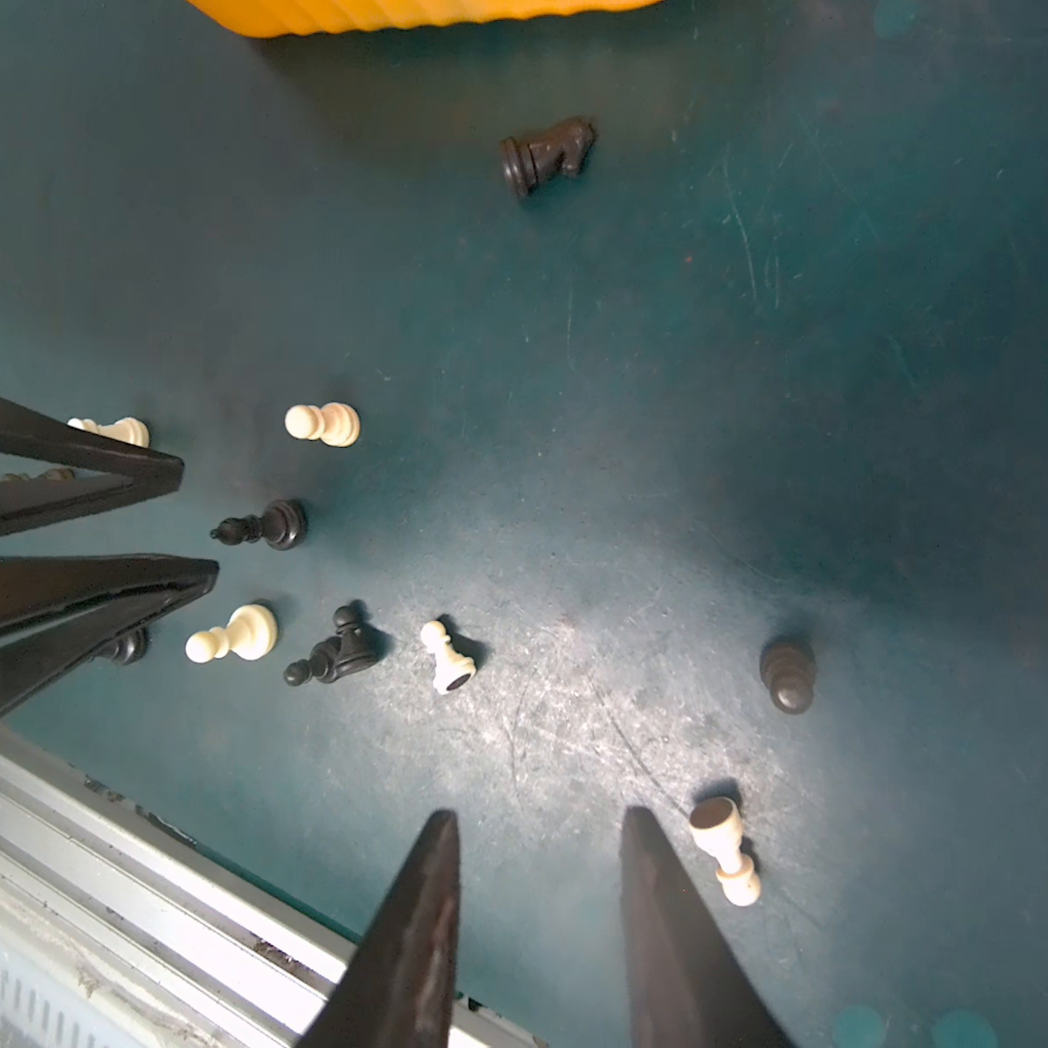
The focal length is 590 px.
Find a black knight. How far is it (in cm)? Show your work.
Pixel: (548, 155)
Edge pixels: (503, 171), (592, 143)
Span in pixels = √((592 - 503)² + (171 - 143)²) = 93 px
Physical span ≈ 3.1 cm
Distance from the camera = focal length · physical span / span in pixels = 590 · 3.1 / 93 = 19.7 cm
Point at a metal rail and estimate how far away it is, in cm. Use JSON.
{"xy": [145, 872], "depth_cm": 28.4}
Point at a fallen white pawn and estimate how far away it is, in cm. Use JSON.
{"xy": [722, 844], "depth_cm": 18.2}
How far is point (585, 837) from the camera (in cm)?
21.1
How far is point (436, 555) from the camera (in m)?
0.23
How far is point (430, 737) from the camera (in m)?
0.23
